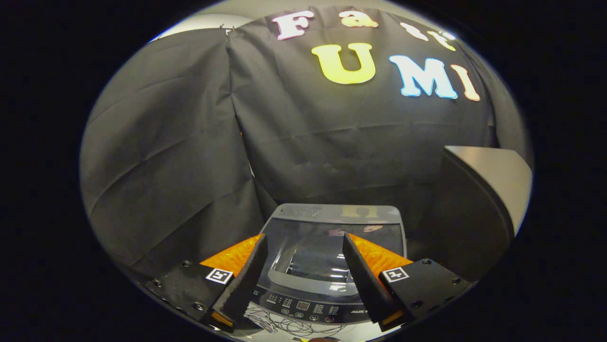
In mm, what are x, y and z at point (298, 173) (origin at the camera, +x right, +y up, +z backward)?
(-34, -1, -554)

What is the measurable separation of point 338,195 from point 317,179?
0.381 ft

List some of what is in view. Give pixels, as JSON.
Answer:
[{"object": "grey top-loading washing machine", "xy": [332, 266]}]

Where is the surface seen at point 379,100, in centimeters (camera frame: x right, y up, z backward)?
(23.5, 27.4, -41.0)

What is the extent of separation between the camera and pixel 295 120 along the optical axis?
47.1cm

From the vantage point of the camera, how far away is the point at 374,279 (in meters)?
0.061

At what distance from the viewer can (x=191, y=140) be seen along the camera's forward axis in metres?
0.441

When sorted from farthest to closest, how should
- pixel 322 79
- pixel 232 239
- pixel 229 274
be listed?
pixel 232 239 → pixel 322 79 → pixel 229 274

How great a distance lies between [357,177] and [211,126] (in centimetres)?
58.4

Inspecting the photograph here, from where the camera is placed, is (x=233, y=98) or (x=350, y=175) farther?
(x=350, y=175)

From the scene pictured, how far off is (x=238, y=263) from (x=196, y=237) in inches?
21.66

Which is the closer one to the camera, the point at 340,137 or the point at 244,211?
the point at 340,137

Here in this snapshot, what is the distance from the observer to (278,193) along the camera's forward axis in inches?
22.99

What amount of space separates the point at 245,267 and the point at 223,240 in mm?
569

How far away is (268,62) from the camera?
0.357 meters

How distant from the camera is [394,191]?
1.789 feet

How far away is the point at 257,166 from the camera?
53.6 cm

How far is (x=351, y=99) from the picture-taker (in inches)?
16.81
